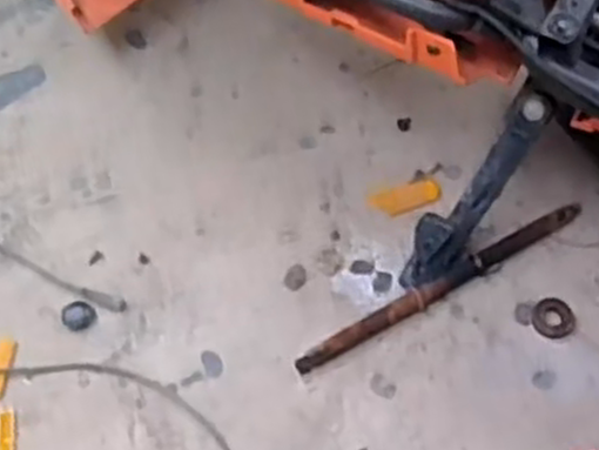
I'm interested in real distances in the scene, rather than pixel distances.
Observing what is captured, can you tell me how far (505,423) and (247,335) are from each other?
218 millimetres

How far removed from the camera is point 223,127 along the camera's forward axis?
2.745 feet

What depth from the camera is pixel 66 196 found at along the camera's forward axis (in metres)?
0.80

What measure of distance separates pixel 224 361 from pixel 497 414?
0.723ft

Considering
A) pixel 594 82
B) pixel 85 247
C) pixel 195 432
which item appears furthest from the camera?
pixel 85 247

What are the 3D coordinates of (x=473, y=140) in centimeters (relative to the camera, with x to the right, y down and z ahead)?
(16.1, -7.8, 82.6)

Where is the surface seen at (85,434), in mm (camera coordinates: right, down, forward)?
(-162, 158, 696)

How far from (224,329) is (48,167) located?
0.22 m

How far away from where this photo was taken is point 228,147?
827 mm

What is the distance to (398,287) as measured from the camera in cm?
75.7

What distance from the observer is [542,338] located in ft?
2.40

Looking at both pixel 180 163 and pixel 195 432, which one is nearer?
pixel 195 432

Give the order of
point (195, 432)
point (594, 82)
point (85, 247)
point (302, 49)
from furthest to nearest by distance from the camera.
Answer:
point (302, 49), point (85, 247), point (195, 432), point (594, 82)

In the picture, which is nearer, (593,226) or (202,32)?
(593,226)

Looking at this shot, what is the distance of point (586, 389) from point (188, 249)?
1.143 ft

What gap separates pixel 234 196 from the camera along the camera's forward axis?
31.52 inches

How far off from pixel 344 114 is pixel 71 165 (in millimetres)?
252

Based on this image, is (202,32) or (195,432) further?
(202,32)

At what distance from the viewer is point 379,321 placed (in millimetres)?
733

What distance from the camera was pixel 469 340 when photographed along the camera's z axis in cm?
73.3

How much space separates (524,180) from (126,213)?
35.4 cm

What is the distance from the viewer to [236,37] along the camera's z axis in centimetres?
89.9

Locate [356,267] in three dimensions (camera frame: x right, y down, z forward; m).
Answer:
(0.049, 0.036, 0.768)
